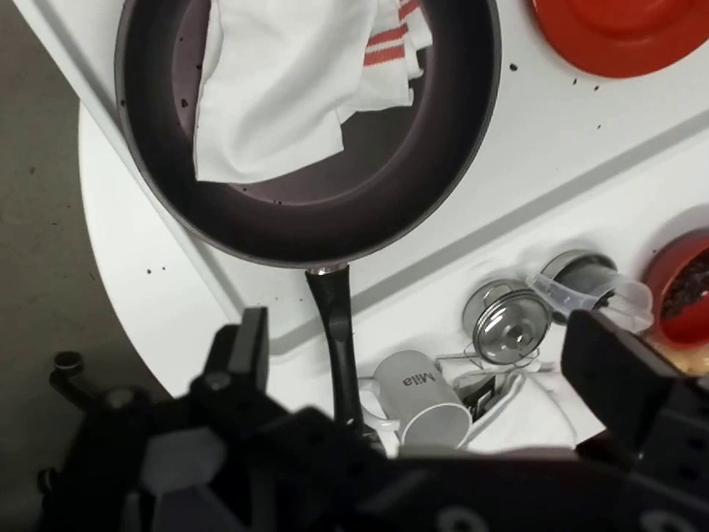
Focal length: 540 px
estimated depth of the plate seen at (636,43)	544 millimeters
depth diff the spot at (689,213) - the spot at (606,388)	533 millimeters
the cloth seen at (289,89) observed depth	448 millimeters
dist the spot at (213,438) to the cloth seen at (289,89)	386 millimeters
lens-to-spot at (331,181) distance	517 millimeters
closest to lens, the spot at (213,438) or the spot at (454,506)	the spot at (454,506)
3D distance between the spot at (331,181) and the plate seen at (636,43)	322 millimeters
